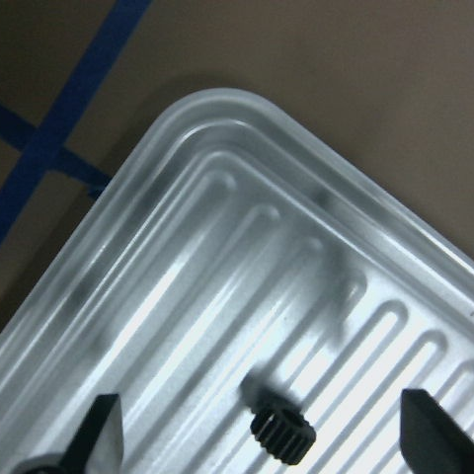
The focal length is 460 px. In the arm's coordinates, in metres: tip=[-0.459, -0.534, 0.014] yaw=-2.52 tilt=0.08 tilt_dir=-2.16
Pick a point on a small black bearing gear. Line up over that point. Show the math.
Small black bearing gear: pixel (281, 434)
Going straight down, the gripper lands at: (252, 386)
Gap right in the picture ~ 0.007 m
Gap up in the picture ~ -0.010 m
Picture right, in the arm's axes = (cos(yaw), sin(yaw)) = (cos(-2.52), sin(-2.52)) = (-0.813, -0.582)
Picture up, in the arm's axes = (-sin(yaw), cos(yaw)) = (0.582, -0.813)
Move = gap right * picture right + gap up * picture up = 0.007 * (-0.813, -0.582) + (-0.010) * (0.582, -0.813) = (-0.012, 0.004) m
New position = tip + move = (-0.459, -0.534) + (-0.012, 0.004) = (-0.471, -0.530) m
Distance to move = sqrt((-0.012)**2 + 0.004**2) = 0.013 m
Lined up already (within 0.02 m)? 0.013 < 0.02, so yes
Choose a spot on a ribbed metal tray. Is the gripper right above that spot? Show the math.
Ribbed metal tray: pixel (203, 247)
Going straight down, the gripper lands at: (252, 386)
Gap right in the picture ~ -0.017 m
Gap up in the picture ~ 0.054 m
Picture right, in the arm's axes = (cos(yaw), sin(yaw)) = (cos(-2.52), sin(-2.52)) = (-0.813, -0.582)
Picture up, in the arm's axes = (-sin(yaw), cos(yaw)) = (0.582, -0.813)
Move = gap right * picture right + gap up * picture up = -0.017 * (-0.813, -0.582) + 0.054 * (0.582, -0.813) = (0.045, -0.034) m
New position = tip + move = (-0.459, -0.534) + (0.045, -0.034) = (-0.414, -0.568) m
Distance to move = sqrt(0.045**2 + (-0.034)**2) = 0.056 m
Lined up (within 0.02 m)? 0.056 >= 0.02, so no
